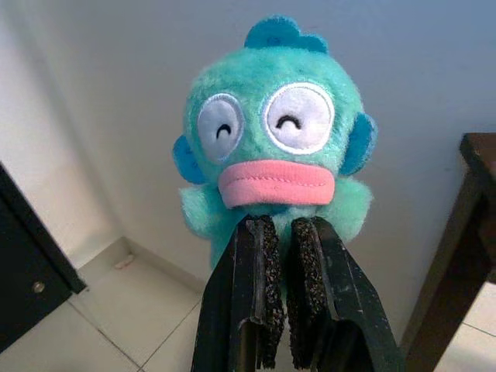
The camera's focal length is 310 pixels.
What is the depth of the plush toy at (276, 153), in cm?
10.7
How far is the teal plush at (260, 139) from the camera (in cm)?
11.5
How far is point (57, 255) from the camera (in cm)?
91.0
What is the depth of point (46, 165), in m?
0.852
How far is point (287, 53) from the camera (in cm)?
10.7
